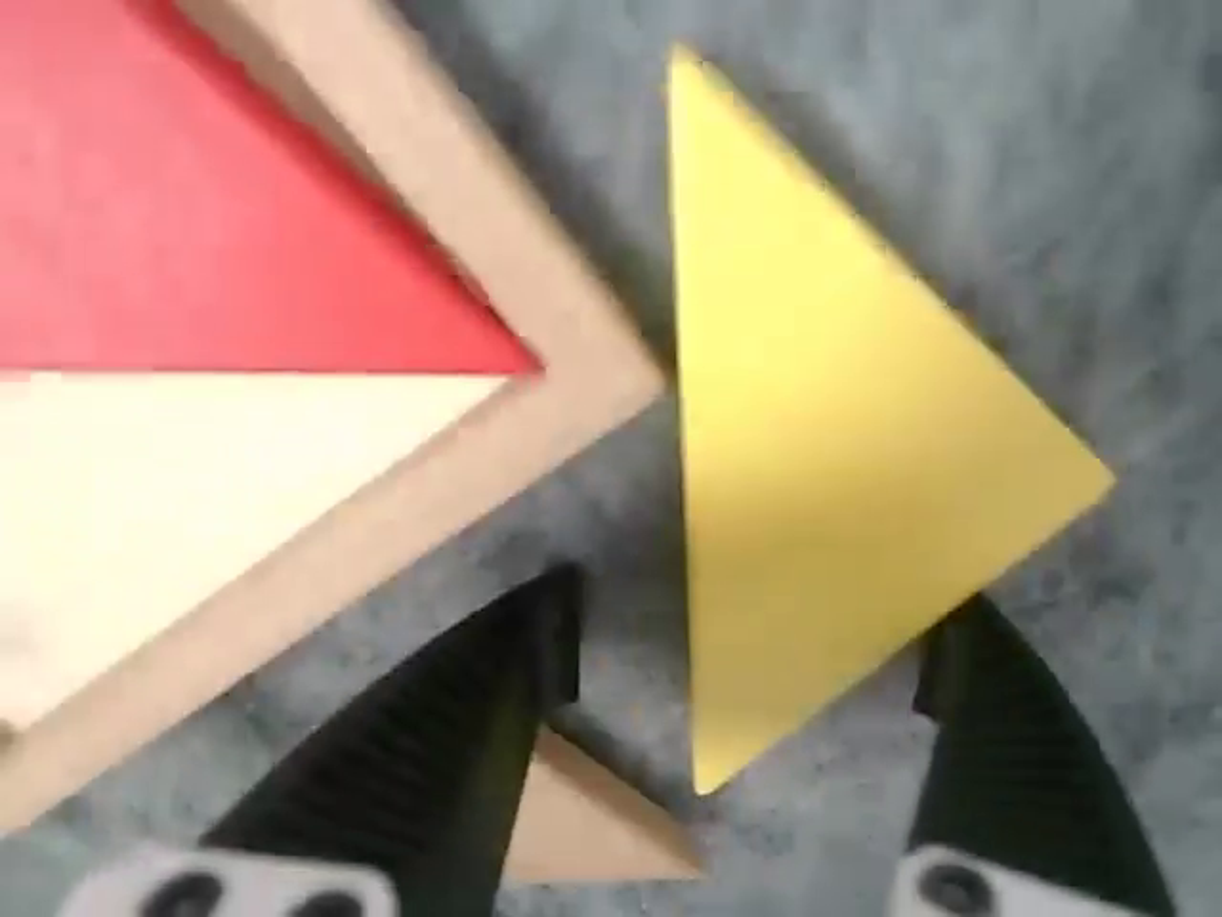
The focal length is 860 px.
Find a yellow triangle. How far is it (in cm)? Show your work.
Location: (871, 467)
Edges: (682, 422), (1045, 408)
Apparent size = sqrt((1045 - 682)^2 + (422 - 408)^2) = 363 px
Real size ≈ 3.9 cm
Depth = focal length * real size / apparent size = 860 * 3.9 / 363 = 9.2 cm
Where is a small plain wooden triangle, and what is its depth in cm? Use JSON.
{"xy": [587, 830], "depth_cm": 12.4}
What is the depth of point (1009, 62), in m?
0.085
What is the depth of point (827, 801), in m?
0.130
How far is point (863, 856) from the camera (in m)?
0.135
